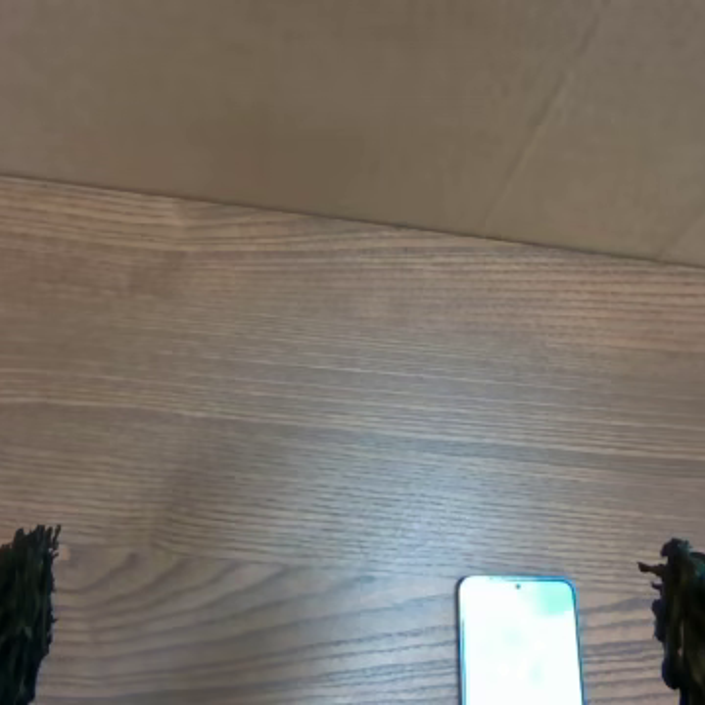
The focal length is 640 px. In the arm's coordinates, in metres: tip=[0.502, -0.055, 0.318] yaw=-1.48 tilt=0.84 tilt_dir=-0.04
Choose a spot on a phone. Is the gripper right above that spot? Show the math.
Phone: pixel (519, 610)
Going straight down, the gripper lands at: (286, 598)
Error right in the picture ≈ 0.145 m
Error up in the picture ≈ -0.006 m
Picture right, in the arm's axes = (cos(yaw), sin(yaw)) = (cos(-1.48), sin(-1.48)) = (0.091, -0.996)
Picture up, in the arm's axes = (-sin(yaw), cos(yaw)) = (0.996, 0.091)
Move = error right × picture right + error up × picture up = 0.145 × (0.091, -0.996) + (-0.006) × (0.996, 0.091) = (0.007, -0.145) m
New position = tip + move = (0.502, -0.055) + (0.007, -0.145) = (0.509, -0.200) m
Distance to move = √(0.007² + (-0.145)²) = 0.145 m
Lined up (within 0.02 m)? 0.145 ≥ 0.02, so no
